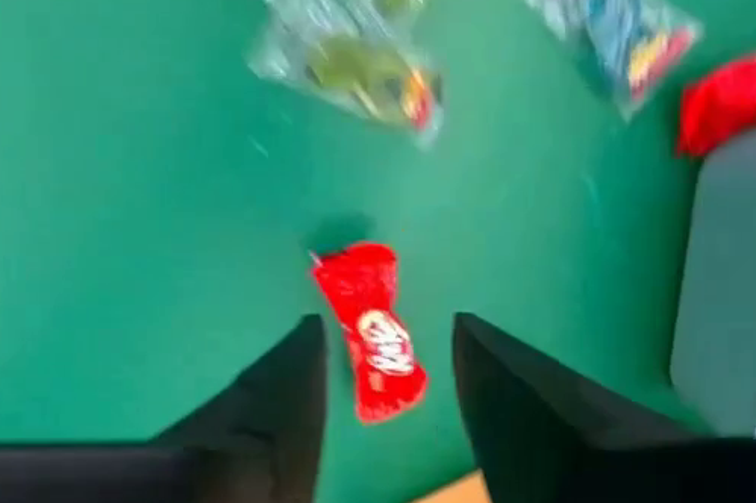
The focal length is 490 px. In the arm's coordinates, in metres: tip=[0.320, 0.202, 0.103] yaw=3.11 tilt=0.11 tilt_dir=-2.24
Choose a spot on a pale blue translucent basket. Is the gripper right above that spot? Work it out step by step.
Pale blue translucent basket: pixel (734, 278)
Spot straight below the gripper: (354, 255)
Offset right in the picture ≈ 0.150 m
Offset up in the picture ≈ -0.010 m
Picture right, in the arm's axes = (cos(yaw), sin(yaw)) = (cos(3.11), sin(3.11)) = (-1.000, 0.032)
Picture up, in the arm's axes = (-sin(yaw), cos(yaw)) = (-0.032, -1.000)
Move = offset right × picture right + offset up × picture up = 0.150 × (-1.000, 0.032) + (-0.010) × (-0.032, -1.000) = (-0.150, 0.015) m
New position = tip + move = (0.320, 0.202) + (-0.150, 0.015) = (0.170, 0.217) m
Distance to move = √((-0.150)² + 0.015²) = 0.151 m
Lined up (within 0.02 m)? 0.151 ≥ 0.02, so no
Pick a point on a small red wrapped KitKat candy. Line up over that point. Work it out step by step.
Small red wrapped KitKat candy: pixel (371, 329)
Spot straight below the gripper: (354, 255)
Offset right in the picture ≈ 0.007 m
Offset up in the picture ≈ -0.028 m
Picture right, in the arm's axes = (cos(yaw), sin(yaw)) = (cos(3.11), sin(3.11)) = (-1.000, 0.032)
Picture up, in the arm's axes = (-sin(yaw), cos(yaw)) = (-0.032, -1.000)
Move = offset right × picture right + offset up × picture up = 0.007 × (-1.000, 0.032) + (-0.028) × (-0.032, -1.000) = (-0.006, 0.028) m
New position = tip + move = (0.320, 0.202) + (-0.006, 0.028) = (0.314, 0.230) m
Distance to move = √((-0.006)² + 0.028²) = 0.029 m
Lined up before moving (within 0.02 m)? 0.029 ≥ 0.02, so no
